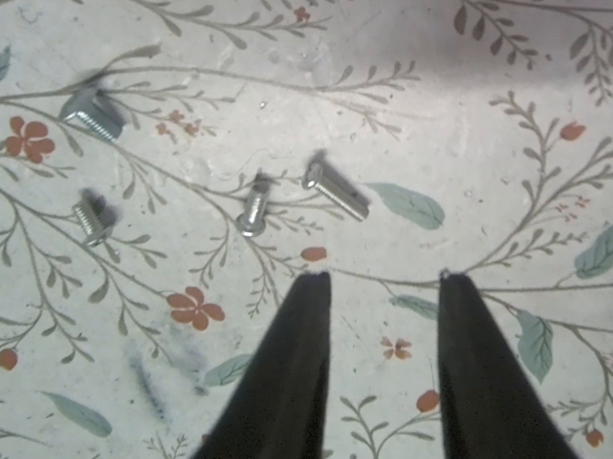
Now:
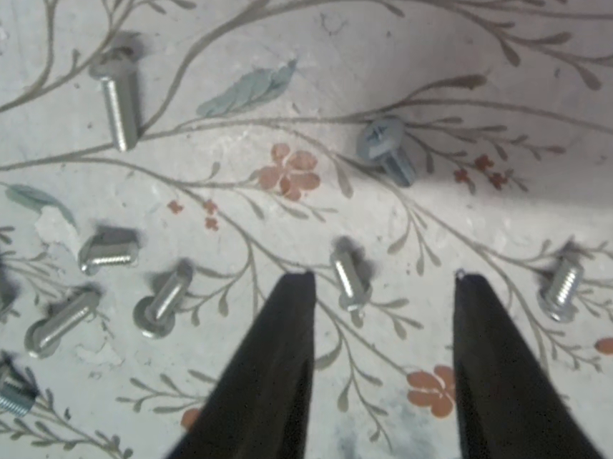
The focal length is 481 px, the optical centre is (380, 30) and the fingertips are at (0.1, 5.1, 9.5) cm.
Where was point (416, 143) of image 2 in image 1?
[120, 105]
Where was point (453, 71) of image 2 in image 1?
[133, 45]
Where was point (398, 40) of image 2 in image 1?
[83, 23]
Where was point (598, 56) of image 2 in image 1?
[238, 22]
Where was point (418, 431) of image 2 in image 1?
[187, 344]
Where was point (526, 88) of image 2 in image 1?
[192, 53]
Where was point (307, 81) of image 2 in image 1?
[23, 63]
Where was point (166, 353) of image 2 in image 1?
out of view
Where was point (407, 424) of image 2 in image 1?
[177, 339]
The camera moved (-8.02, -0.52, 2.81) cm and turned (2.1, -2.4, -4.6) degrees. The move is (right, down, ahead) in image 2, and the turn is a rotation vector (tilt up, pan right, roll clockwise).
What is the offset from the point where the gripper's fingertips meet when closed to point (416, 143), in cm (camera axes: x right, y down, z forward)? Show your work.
Match in image 1: (120, 105)
Lens distortion: small
Without the rotation = (120, 105) rotated by (-2.1, 2.4, 4.6) degrees = (138, 101)
Parallax in x = 138 − 416 = -278 px
Pixels from centre = 138 − 380 = -242 px
Depth = (focal length × move right − pixels from centre × move ahead) / parallax = (481 × (-8.02) − (-242) × 2.81) / (-278) = (-3857.62 − (-680.02)) / (-278) = -3177.6 / (-278) = 11.4 cm
Right of the camera ≈ 0.8 cm
Down from the camera ≈ 2.5 cm
Offset = (right, down, depth) − fingertips = (0.8, 2.5, 11.4) − (0.1, 5.1, 9.5) = (0.7, -2.6, 1.9) cm
Is that point where the fingertips would close? no
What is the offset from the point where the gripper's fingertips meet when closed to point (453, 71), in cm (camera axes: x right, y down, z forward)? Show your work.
Match in image 1: (133, 45)
Lens distortion: small
Without the rotation = (133, 45) rotated by (-2.1, 2.4, 4.6) degrees = (157, 43)
Parallax in x = 157 − 453 = -296 px
Pixels from centre = 157 − 380 = -223 px
Depth = (focal length × move right − pixels from centre × move ahead) / parallax = (481 × (-8.02) − (-223) × 2.81) / (-296) = (-3857.62 − (-626.63)) / (-296) = -3230.99 / (-296) = 10.9 cm
Right of the camera = (x − centre x) × depth / focal length = (453 − 380) × 10.9 / 481 = 1.7 cm
Down from the camera = (y − centre y) × depth / focal length = (71 − 30) × 10.9 / 481 = 0.9 cm
Offset = (right, down, depth) − fingertips = (1.7, 0.9, 10.9) − (0.1, 5.1, 9.5) = (1.6, -4.2, 1.4) cm
Is that point where the fingertips would close? no
